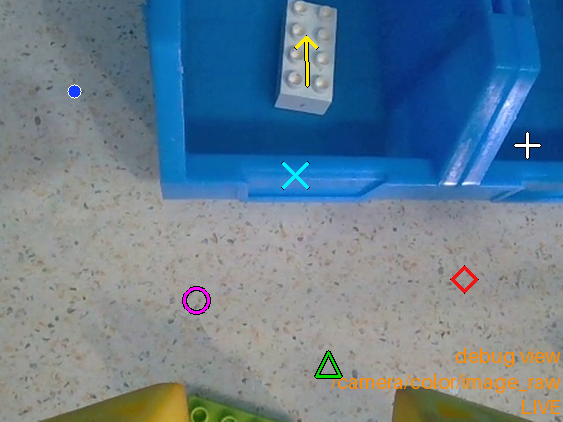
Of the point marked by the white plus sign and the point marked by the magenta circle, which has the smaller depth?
The point marked by the magenta circle, it seems.
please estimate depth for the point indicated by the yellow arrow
Depth: 0.293 m.
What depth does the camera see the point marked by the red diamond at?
Depth: 0.301 m.
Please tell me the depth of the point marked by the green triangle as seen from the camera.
Maybe 0.273 m.
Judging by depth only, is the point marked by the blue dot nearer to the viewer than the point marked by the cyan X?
no
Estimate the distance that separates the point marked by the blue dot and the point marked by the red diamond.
0.263 m or so.
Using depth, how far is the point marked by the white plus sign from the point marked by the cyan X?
Around 0.188 m.
